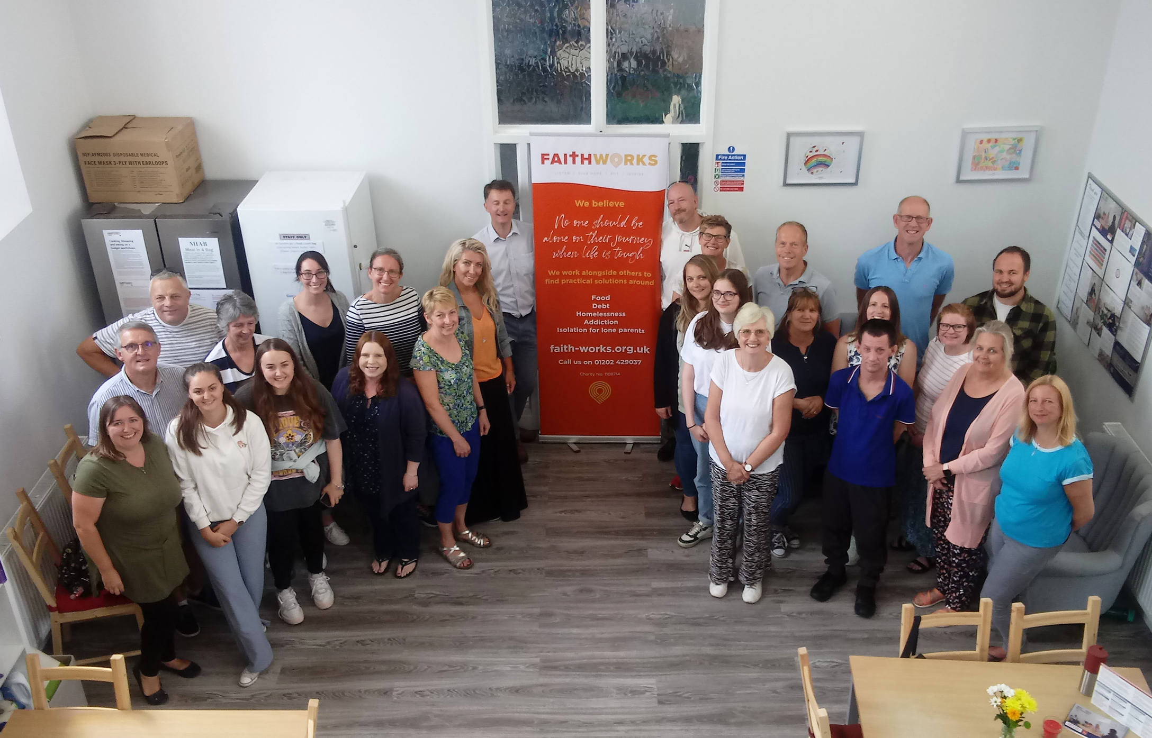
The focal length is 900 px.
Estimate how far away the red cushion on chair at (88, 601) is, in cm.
393.4
